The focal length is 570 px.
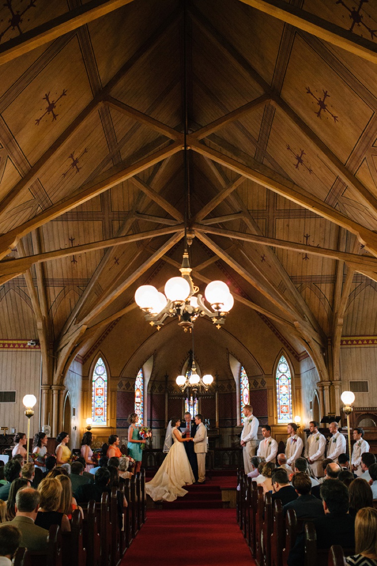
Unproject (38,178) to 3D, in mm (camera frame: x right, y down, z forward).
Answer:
(-2555, -1778, 9648)

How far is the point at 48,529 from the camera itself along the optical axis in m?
4.18

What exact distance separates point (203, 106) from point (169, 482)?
299 inches

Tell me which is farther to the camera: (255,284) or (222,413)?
(222,413)

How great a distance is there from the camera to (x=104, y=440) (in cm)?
1752

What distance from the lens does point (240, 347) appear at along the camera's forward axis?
18281 mm

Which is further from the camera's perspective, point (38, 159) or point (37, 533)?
point (38, 159)

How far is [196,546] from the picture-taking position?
704 centimetres

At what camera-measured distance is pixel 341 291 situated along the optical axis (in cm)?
1363

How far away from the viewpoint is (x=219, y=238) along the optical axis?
15859 mm

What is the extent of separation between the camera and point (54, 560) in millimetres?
3324

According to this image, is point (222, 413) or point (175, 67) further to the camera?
point (222, 413)

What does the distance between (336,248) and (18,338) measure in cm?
856

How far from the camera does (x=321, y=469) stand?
11.0m

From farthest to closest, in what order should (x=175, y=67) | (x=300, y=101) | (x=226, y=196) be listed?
1. (x=226, y=196)
2. (x=175, y=67)
3. (x=300, y=101)

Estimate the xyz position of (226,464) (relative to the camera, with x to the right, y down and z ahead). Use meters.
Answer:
(1.22, 5.85, 18.23)

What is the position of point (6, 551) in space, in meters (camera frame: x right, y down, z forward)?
(-0.91, 1.35, 2.84)

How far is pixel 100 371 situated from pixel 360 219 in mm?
10690

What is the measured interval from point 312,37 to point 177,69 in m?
3.60

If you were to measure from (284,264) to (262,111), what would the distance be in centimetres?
484

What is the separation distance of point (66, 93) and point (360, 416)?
10.9 meters

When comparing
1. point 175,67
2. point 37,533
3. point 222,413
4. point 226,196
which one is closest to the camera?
point 37,533

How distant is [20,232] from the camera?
882 cm
